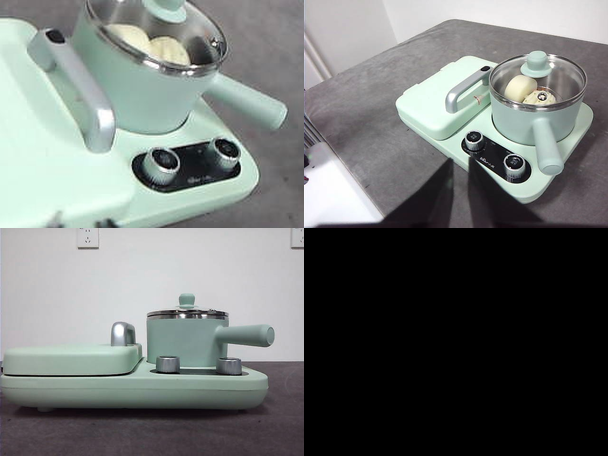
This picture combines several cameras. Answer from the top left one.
- How far would I have to move to get from the lid at 156,30 to the spot at 192,58 in a straight line?
- 4.8 cm
- Where along the depth axis is the lid at 156,30, counting from the camera?
- 53.3 cm
- Which is closer to the camera if you compare the spot at 116,187 and the spot at 274,81?
- The spot at 116,187
- Please report the distance between the lens and the spot at 155,202.
- 48.1 cm
- Is it the spot at 192,58 or the spot at 48,172 that's closer to the camera?
- The spot at 48,172
- Find the distance between the spot at 90,94 and the camera.
- 45.0 cm
